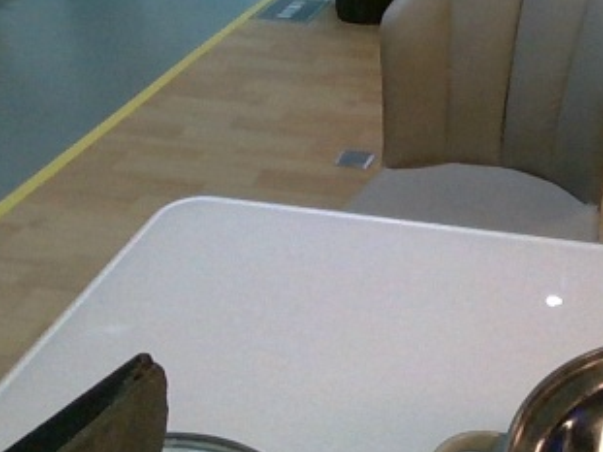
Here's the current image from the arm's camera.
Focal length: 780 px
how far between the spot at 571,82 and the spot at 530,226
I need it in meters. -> 0.28
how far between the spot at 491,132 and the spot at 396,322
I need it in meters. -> 0.94
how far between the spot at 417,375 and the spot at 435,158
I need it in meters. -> 1.01
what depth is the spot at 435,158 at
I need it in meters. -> 1.59
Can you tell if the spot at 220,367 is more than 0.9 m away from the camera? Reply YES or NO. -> NO.
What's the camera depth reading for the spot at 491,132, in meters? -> 1.54
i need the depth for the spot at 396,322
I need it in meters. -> 0.69
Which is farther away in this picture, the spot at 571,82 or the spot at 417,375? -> spot at 571,82
